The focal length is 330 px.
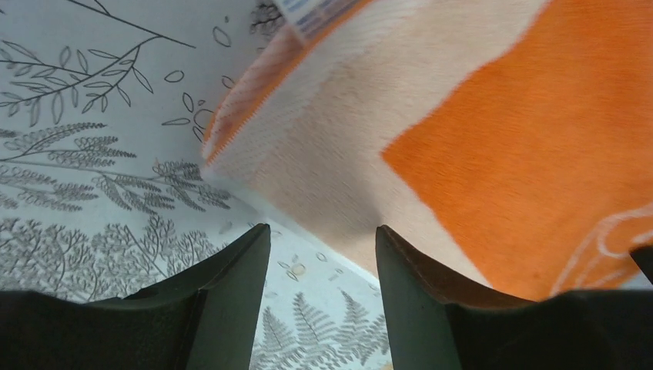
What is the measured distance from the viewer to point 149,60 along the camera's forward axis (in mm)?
107

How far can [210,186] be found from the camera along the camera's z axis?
13.7 centimetres

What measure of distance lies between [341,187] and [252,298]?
6.4 centimetres

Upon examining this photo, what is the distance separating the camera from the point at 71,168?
0.115 metres

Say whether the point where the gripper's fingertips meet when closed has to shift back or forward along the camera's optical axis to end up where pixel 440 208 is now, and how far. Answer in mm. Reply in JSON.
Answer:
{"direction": "forward", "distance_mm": 26}

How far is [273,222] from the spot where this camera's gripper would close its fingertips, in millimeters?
25

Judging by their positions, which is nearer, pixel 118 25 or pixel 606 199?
pixel 118 25

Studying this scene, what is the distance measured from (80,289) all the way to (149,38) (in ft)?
0.358

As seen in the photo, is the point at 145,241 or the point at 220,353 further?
the point at 145,241

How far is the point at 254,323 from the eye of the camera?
0.390ft

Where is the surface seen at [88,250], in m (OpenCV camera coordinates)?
(-0.097, 0.025, 0.132)

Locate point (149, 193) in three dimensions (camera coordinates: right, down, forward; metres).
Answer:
(-0.070, 0.002, 0.129)

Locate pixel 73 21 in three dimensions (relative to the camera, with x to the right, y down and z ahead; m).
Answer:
(-0.074, -0.048, 0.095)

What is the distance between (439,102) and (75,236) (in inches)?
6.17

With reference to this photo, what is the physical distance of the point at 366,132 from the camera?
140mm

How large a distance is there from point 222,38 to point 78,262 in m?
0.107

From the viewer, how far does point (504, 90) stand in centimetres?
14.6

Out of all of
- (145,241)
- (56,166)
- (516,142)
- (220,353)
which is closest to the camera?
(220,353)

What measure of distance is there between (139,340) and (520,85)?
0.543 feet

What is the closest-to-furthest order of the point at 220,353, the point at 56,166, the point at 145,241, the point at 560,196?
the point at 220,353, the point at 56,166, the point at 145,241, the point at 560,196

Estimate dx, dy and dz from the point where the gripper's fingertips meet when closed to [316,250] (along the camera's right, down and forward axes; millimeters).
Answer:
(-4, 14, 29)

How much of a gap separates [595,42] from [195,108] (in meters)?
0.172

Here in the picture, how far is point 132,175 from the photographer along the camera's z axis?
12.4cm

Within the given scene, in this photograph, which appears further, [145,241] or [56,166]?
[145,241]

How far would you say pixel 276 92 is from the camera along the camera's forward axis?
0.392 ft

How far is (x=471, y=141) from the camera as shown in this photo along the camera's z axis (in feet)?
0.514

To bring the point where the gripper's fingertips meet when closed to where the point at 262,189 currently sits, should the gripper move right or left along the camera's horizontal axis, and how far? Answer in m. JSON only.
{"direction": "left", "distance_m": 0.026}
